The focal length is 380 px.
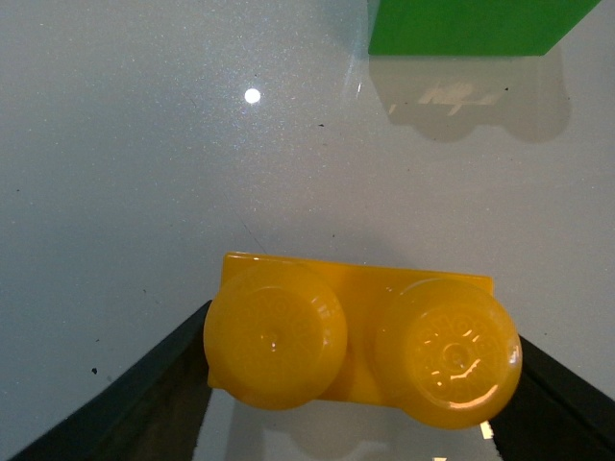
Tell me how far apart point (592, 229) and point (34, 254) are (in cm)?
19.2

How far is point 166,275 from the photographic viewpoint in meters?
0.130

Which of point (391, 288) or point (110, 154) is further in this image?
point (110, 154)

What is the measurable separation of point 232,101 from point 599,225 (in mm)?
135

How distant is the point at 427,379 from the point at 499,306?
0.019 metres

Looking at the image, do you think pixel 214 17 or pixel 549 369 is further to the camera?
pixel 214 17

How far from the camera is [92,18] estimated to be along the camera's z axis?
0.145 meters

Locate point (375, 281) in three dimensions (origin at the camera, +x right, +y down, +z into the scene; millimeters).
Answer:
(15, 10, 83)

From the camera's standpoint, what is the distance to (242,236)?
0.429 ft

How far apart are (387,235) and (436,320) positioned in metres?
0.065

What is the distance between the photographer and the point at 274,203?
132 millimetres

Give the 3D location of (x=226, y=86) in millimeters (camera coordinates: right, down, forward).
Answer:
(-29, -54, 140)

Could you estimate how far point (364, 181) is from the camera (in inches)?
5.22

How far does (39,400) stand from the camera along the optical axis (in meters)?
0.124

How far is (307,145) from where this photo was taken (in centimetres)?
13.5

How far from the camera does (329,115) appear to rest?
0.449 ft

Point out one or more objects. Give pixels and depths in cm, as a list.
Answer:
- yellow block (360, 336): 8.1 cm

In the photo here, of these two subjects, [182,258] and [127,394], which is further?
[182,258]
